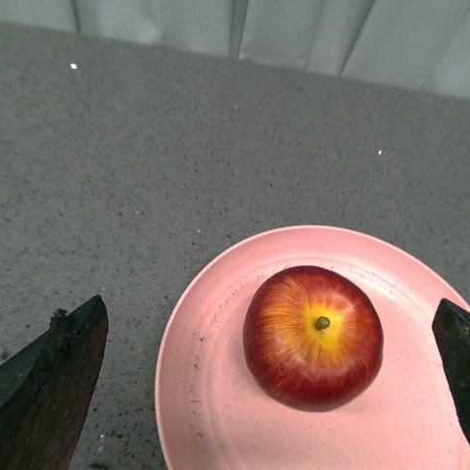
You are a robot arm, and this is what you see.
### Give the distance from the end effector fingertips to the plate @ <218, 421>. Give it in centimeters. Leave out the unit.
16.3

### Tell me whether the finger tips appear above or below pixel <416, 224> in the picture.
below

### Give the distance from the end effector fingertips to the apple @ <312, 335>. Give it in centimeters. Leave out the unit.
10.7

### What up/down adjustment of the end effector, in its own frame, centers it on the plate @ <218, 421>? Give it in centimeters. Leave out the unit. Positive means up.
-14.5

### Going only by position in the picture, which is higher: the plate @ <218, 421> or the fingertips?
the fingertips

